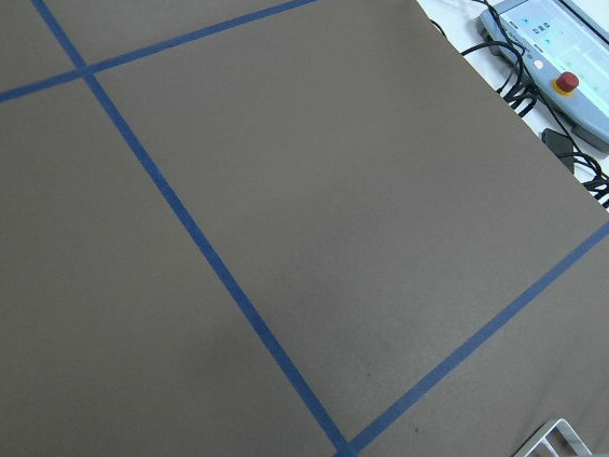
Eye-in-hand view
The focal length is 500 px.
1. Need to know if the surface at (40, 2) is further from the camera than the surface at (90, 268).
Options: No | Yes
Yes
2. From the camera's point of view, which is nearer: the surface at (547, 306) or the surface at (195, 290)?
Options: the surface at (195, 290) | the surface at (547, 306)
the surface at (195, 290)
3. is the camera less than 32 centimeters away from the surface at (302, 215)
Options: No | Yes
No
4. Quick one: depth of the surface at (111, 127)?
Options: 43.1 centimeters | 20.1 centimeters | 9.4 centimeters
43.1 centimeters
5. How far off is the surface at (453, 72) from whoever took this picture?
Options: 94.2 centimeters | 152.1 centimeters | 58.4 centimeters
58.4 centimeters
